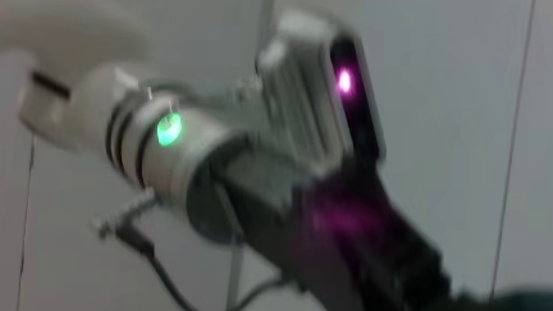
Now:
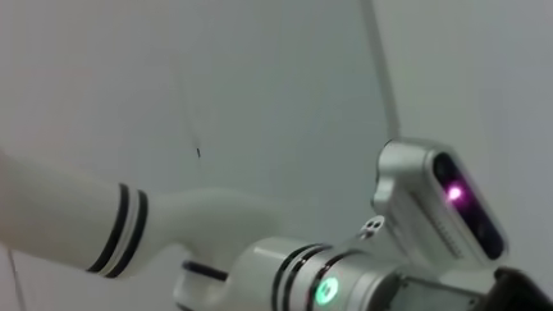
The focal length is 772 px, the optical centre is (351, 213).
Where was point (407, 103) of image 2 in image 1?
hidden
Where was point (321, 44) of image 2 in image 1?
out of view
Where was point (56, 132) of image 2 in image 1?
out of view
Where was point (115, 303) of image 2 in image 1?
out of view
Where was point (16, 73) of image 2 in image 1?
out of view
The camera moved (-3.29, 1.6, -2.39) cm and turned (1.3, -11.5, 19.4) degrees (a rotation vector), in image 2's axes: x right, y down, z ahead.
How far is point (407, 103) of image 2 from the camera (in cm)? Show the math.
Same point in image 1: hidden, so can't triangulate
Estimated depth ≈ 130.8 cm
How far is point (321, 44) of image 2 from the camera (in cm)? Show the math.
Same point in image 1: out of view, so can't triangulate
Estimated depth ≈ 140.8 cm
